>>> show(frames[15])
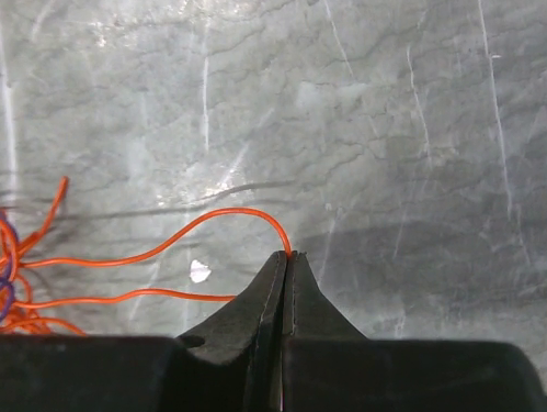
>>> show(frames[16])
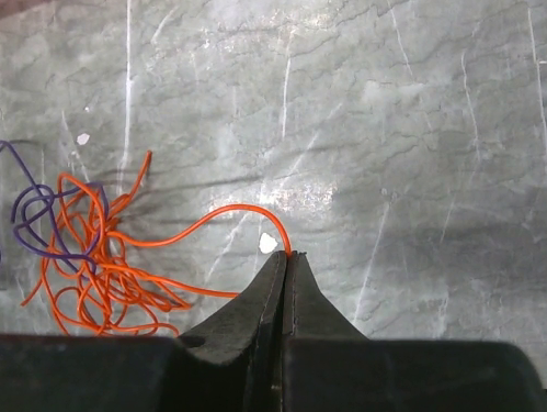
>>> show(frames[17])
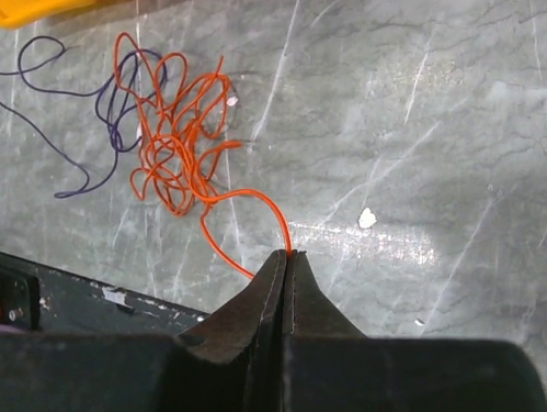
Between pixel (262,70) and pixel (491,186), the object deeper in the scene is pixel (262,70).
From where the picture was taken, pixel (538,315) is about 167 mm away.
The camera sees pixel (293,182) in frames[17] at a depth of 234 mm.
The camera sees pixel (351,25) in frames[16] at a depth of 158 mm.
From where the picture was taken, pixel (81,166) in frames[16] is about 225 mm away.
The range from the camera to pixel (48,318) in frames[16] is 269 mm.
